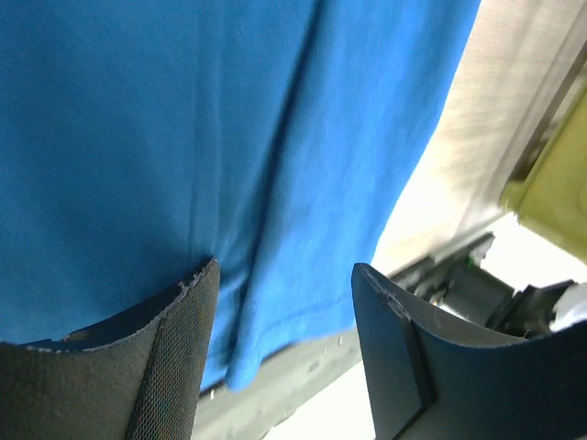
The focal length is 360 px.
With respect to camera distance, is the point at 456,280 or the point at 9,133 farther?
the point at 456,280

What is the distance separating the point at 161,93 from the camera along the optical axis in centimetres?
9.4

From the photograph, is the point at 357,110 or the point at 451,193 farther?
the point at 451,193

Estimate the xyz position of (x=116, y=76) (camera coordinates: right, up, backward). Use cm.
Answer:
(-4.2, 3.5, -8.5)

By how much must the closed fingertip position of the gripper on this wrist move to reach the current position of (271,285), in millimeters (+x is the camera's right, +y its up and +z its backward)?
(-8, -12, -21)

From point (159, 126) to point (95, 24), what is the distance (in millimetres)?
28

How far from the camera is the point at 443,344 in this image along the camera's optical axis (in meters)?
0.06

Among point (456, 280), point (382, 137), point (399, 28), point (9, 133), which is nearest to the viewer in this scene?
point (9, 133)

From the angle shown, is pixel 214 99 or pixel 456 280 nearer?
pixel 214 99

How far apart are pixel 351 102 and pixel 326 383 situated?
27.3 centimetres

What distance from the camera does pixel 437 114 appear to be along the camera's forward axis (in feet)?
0.58

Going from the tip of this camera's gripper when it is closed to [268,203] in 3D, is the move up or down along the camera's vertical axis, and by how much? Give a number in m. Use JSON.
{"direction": "up", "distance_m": 0.025}

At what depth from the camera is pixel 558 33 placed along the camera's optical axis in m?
0.27

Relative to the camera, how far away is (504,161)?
0.35 meters

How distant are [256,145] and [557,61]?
1.024 feet

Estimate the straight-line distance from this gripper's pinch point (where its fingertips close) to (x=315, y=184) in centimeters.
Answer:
3.7

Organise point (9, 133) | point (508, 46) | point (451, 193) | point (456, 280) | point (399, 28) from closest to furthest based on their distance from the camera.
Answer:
point (9, 133)
point (399, 28)
point (508, 46)
point (451, 193)
point (456, 280)

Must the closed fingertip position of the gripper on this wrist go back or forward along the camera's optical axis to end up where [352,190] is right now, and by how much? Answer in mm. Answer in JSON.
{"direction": "forward", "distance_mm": 30}

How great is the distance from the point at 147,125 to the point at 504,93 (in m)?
0.26

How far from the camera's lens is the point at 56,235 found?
9.6cm

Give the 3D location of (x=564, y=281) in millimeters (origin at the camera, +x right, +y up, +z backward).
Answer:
(264, -58, -347)

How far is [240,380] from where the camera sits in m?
0.19

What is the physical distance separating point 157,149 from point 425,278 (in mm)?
312

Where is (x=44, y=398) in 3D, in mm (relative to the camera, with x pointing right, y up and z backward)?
(-34, -24, -48)

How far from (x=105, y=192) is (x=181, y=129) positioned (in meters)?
0.03

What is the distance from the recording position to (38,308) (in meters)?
0.10

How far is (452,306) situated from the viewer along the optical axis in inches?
15.86
